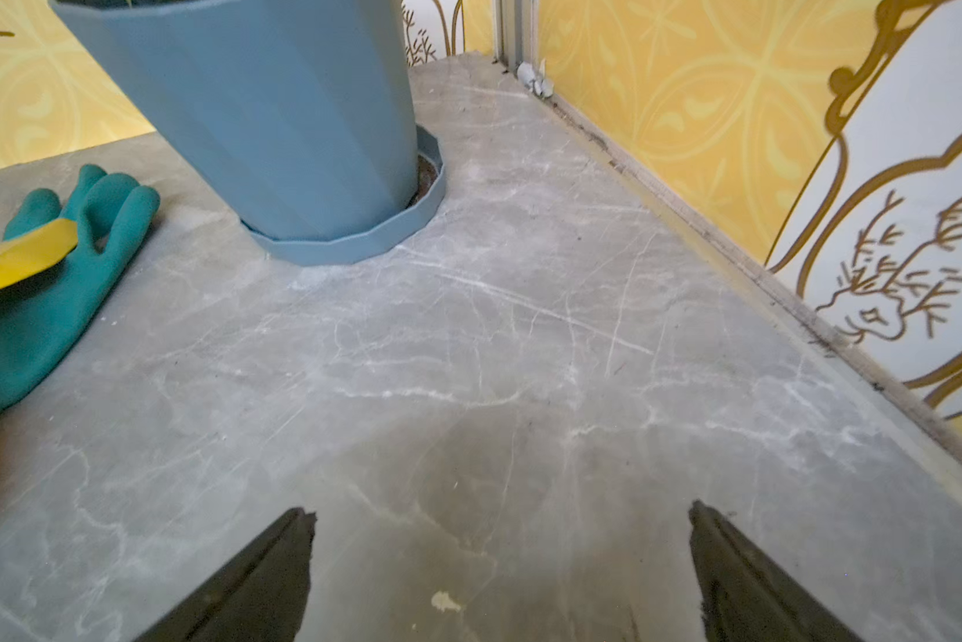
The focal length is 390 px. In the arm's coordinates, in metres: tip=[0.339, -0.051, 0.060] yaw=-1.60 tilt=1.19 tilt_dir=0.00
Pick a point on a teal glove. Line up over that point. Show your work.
Teal glove: at (31, 320)
Spot straight below the gripper: (499, 574)
Gap right in the image ~ -0.245 m
Gap up in the image ~ 0.101 m
Image right, in the arm's axes = (cos(yaw), sin(yaw)) = (cos(-1.60), sin(-1.60)) = (-0.029, -1.000)
Image up, in the arm's axes = (-sin(yaw), cos(yaw)) = (1.000, -0.029)
Move = gap right * image right + gap up * image up = -0.245 * (-0.029, -1.000) + 0.101 * (1.000, -0.029) = (0.108, 0.242) m
Goal = tip + move = (0.339, -0.051) + (0.108, 0.242) = (0.447, 0.191) m
Length of the move = sqrt(0.108**2 + 0.242**2) = 0.265 m
Lined up already (within 0.02 m)? 0.265 >= 0.02, so no
